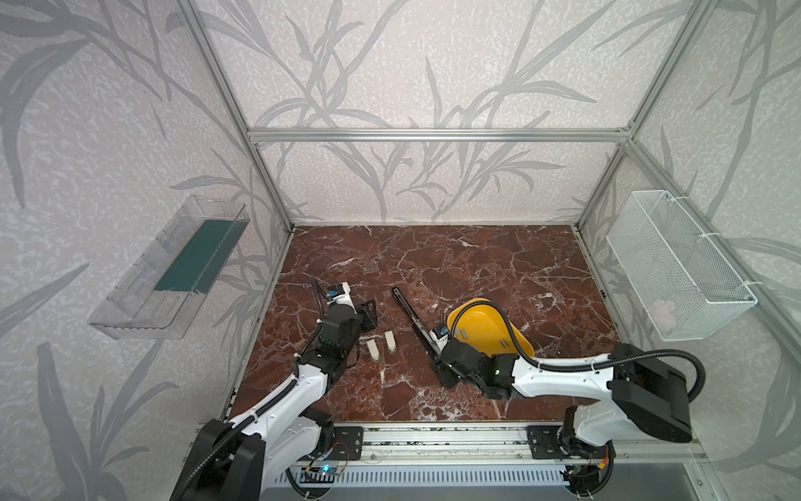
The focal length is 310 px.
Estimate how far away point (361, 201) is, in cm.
119.4
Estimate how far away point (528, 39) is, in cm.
78.9
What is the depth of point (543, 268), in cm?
110.8
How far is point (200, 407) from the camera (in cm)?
78.7
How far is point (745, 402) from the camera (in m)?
0.651
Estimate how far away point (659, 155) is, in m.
0.885
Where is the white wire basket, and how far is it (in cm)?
(680, 296), 78.2 cm
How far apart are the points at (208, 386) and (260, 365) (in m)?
0.128
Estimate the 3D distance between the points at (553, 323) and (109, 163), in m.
1.135
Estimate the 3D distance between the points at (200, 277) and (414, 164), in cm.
71.4
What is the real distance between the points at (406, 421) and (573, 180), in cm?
97.8
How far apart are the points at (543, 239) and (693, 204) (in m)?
0.479
